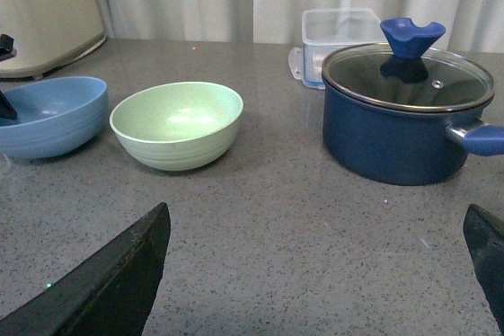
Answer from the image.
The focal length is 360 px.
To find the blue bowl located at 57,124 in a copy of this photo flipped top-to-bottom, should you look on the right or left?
left
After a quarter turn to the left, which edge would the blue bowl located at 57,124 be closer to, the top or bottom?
bottom
